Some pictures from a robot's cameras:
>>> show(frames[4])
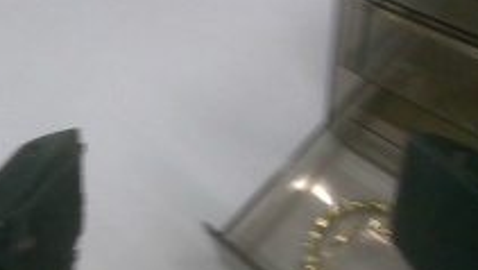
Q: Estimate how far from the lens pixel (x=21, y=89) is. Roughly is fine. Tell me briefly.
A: 0.24 m.
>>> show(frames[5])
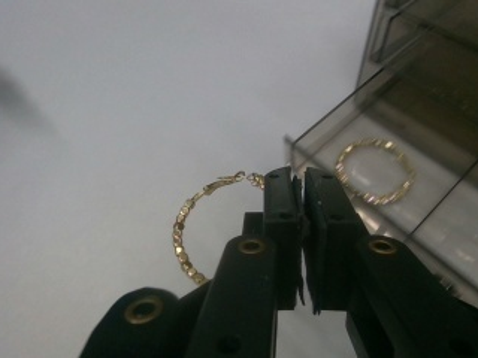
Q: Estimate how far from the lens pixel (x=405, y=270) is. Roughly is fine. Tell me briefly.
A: 0.06 m, roughly.
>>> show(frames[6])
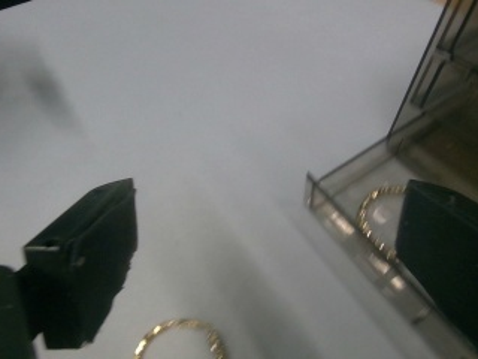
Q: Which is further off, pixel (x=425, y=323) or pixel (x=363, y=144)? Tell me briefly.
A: Looks like pixel (x=363, y=144).
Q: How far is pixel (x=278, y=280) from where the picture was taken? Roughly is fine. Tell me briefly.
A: The camera is 0.17 m from pixel (x=278, y=280).
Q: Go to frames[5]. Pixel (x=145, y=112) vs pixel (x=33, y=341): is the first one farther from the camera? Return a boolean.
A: True
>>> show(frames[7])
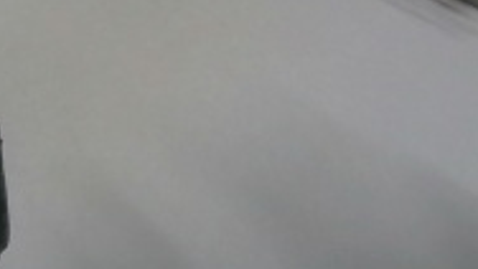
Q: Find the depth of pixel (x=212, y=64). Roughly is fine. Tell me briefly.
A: Roughly 0.20 m from the viewpoint.
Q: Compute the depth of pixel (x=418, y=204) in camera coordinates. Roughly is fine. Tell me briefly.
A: The depth is 0.16 m.
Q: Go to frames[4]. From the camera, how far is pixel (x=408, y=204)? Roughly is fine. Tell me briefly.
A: Close to 0.09 m.
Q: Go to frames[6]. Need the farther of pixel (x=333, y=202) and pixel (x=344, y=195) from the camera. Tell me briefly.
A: It would be pixel (x=344, y=195).
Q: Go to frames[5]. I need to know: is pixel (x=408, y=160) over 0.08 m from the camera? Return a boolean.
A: True
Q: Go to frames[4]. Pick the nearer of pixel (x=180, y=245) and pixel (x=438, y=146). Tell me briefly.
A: Pixel (x=438, y=146) is the nearer one.
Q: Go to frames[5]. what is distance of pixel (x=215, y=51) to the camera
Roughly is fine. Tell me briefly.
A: It's roughly 0.27 m from the lens.
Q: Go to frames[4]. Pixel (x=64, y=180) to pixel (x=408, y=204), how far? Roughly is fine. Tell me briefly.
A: That's roughly 0.06 m.
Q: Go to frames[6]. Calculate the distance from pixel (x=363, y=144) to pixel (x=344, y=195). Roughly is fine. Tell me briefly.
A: approx 0.04 m
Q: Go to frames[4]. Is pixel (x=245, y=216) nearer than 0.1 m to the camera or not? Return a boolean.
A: False
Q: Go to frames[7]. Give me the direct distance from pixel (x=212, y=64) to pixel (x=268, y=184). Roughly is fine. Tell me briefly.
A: About 0.05 m, straight-line.
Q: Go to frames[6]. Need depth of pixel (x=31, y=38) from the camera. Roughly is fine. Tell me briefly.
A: About 0.33 m from the camera.
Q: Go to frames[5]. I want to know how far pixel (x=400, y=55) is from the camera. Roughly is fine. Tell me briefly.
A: 0.17 m from the camera.
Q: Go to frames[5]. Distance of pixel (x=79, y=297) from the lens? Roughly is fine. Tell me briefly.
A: Maybe 0.17 m.
